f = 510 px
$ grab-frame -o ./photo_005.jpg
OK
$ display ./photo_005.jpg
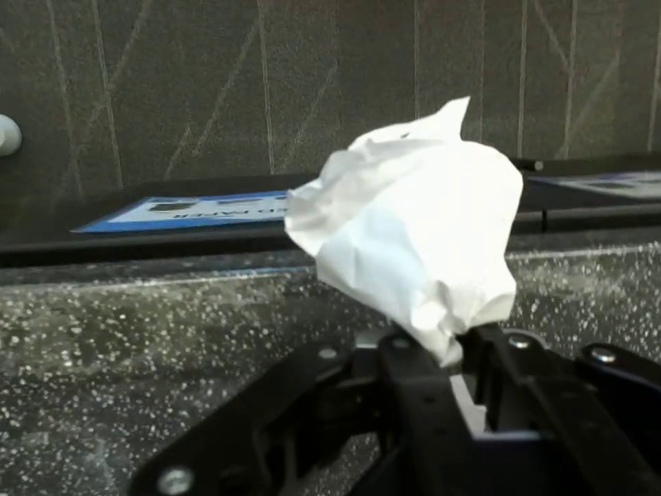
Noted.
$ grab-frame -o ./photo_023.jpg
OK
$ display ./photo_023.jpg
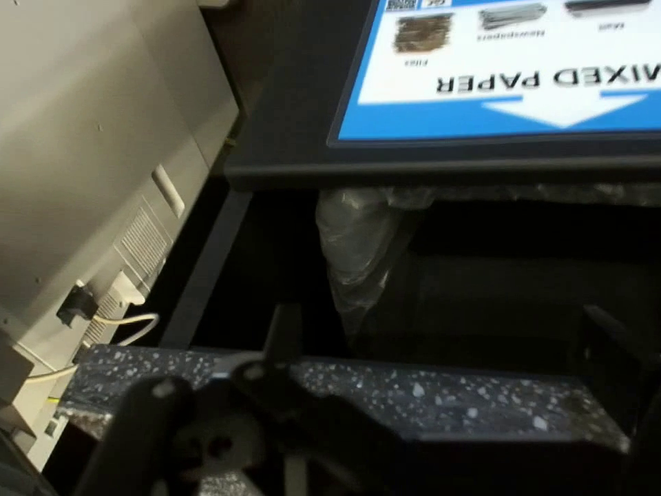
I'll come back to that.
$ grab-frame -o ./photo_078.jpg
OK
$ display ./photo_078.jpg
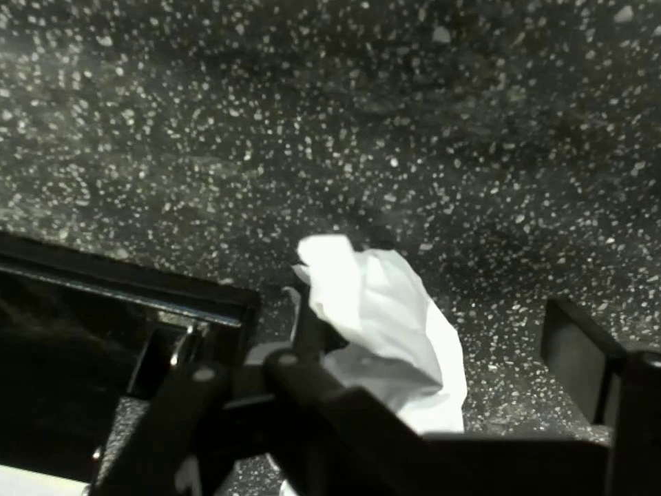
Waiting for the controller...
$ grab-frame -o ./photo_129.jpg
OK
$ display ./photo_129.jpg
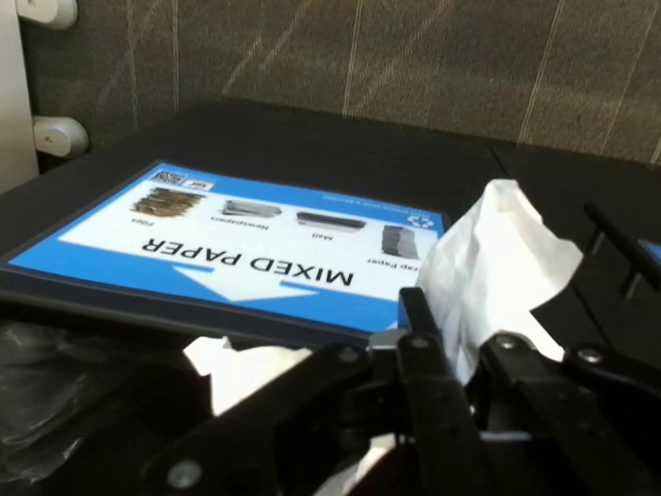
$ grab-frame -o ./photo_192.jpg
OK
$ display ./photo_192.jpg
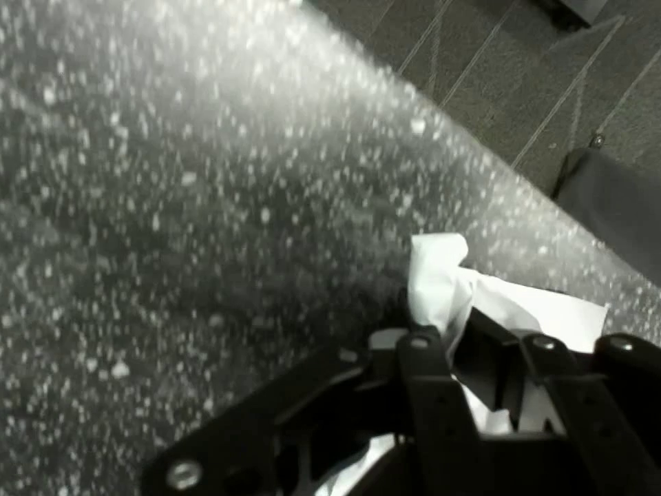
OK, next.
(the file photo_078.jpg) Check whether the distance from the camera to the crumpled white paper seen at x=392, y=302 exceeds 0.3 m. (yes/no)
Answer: no
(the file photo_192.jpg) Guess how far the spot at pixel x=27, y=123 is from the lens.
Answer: ~0.161 m
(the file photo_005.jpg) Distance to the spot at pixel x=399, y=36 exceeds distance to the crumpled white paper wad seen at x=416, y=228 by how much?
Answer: ~0.883 m
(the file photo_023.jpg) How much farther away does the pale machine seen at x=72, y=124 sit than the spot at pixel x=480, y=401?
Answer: ~0.465 m
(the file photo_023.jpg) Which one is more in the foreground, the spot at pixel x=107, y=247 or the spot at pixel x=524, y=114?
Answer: the spot at pixel x=524, y=114
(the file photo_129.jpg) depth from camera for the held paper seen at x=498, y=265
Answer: ~0.134 m
